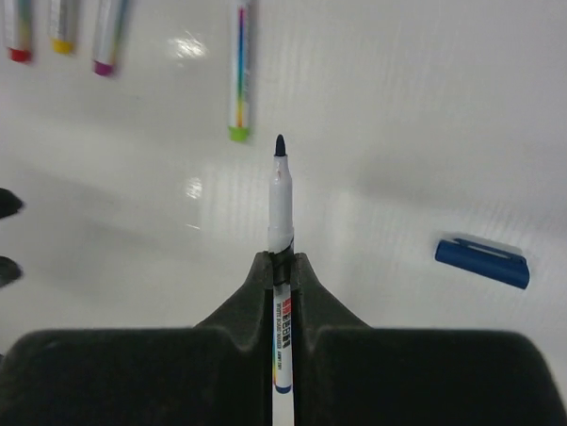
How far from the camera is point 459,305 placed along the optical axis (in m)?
0.19

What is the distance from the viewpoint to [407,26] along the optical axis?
0.16 m

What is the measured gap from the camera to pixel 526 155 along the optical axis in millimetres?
158

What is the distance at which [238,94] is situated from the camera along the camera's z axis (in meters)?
0.18

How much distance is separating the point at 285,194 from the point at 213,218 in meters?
0.11

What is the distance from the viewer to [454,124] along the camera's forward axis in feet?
0.54

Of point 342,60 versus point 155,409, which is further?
point 342,60

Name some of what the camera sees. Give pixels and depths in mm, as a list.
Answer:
- dark blue cap (482, 261): 170 mm
- red-ended pen (19, 27): 219 mm
- blue-tipped pen (279, 202): 130 mm

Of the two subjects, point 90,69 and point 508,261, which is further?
point 90,69

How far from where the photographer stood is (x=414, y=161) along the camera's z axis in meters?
0.17

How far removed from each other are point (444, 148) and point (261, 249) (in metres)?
0.11

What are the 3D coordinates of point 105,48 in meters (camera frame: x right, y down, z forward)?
(-0.097, -0.090, 0.202)

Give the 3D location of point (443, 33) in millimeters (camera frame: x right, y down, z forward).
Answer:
(66, -75, 153)

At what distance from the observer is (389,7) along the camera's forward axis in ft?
0.51

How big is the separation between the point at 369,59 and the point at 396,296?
0.12 meters

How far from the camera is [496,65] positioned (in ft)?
0.49

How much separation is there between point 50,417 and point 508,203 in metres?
0.18

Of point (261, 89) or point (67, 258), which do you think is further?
point (67, 258)
